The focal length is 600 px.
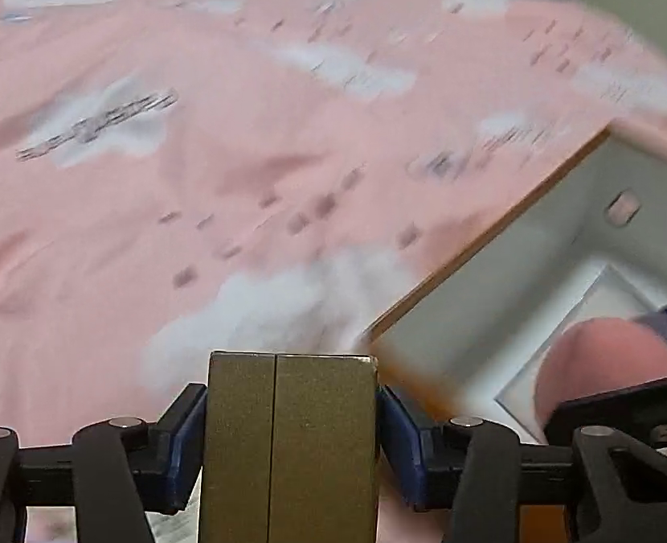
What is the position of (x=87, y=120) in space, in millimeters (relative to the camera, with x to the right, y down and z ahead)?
(-255, -156, 573)

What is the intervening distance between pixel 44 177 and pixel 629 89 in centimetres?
93.1

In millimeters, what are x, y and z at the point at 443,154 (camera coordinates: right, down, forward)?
(106, -112, 563)

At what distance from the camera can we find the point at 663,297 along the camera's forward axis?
0.451 metres

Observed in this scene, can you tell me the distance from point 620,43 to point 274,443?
1.240 metres

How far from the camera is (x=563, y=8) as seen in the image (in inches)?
45.10

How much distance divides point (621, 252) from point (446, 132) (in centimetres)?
29.2

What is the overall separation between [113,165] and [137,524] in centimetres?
53.1

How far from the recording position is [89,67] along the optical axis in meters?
0.602

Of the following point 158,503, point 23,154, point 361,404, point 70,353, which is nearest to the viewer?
point 158,503

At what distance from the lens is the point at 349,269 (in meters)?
0.439

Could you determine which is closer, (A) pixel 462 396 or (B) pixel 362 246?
(A) pixel 462 396

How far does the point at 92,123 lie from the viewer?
0.572 m

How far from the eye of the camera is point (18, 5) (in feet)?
3.082

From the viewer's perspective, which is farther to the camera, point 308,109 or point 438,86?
point 438,86

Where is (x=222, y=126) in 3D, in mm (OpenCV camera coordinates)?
(-109, -143, 575)

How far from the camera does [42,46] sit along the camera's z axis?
2.072 ft

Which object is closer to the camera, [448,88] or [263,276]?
[263,276]

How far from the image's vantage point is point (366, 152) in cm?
60.7

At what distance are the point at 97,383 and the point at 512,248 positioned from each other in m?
0.271

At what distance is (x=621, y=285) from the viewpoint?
46.1 cm

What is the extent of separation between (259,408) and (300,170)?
0.445 metres

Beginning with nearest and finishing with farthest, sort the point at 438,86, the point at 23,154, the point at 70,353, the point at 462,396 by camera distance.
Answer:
the point at 70,353 → the point at 462,396 → the point at 23,154 → the point at 438,86
